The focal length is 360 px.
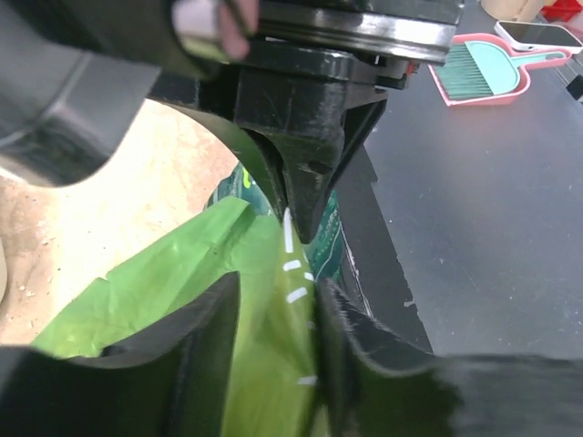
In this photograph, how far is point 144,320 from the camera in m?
0.152

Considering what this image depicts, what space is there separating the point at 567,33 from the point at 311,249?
73.3 cm

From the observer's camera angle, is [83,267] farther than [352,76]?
Yes

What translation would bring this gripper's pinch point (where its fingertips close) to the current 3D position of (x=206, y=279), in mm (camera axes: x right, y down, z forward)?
(-36, 4, 24)

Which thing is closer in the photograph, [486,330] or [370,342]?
[370,342]

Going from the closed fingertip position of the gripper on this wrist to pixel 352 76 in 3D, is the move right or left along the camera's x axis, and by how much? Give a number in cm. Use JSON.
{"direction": "right", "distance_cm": 2.0}

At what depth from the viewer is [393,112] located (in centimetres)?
47.6

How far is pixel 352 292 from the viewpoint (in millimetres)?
343

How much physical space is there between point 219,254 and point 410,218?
0.893 ft

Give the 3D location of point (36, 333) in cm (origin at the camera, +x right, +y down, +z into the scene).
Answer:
(-21.4, 9.2, 28.8)

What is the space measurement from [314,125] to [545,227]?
1.465 ft

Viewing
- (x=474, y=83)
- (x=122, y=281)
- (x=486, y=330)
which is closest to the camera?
(x=122, y=281)

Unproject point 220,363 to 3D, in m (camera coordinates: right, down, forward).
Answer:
(-0.023, 0.042, 0.104)

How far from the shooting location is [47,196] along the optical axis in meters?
0.349

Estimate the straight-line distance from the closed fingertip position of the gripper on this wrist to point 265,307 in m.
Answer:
0.014

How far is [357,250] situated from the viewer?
1.197 ft

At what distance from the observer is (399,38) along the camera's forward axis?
7.0 cm

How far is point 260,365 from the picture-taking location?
5.16 inches

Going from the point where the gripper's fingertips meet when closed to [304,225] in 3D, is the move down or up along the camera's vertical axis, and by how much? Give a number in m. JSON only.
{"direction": "up", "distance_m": 0.023}

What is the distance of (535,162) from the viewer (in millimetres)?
470

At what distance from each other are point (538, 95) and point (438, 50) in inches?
24.13

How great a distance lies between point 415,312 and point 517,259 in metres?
0.145

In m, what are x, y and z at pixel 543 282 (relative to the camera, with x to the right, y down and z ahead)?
(0.265, 0.066, 0.379)

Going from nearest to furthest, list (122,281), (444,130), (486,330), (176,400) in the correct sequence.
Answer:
(176,400), (122,281), (486,330), (444,130)

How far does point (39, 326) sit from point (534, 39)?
795mm

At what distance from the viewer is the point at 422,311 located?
342 mm

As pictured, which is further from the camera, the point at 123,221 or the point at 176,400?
the point at 123,221
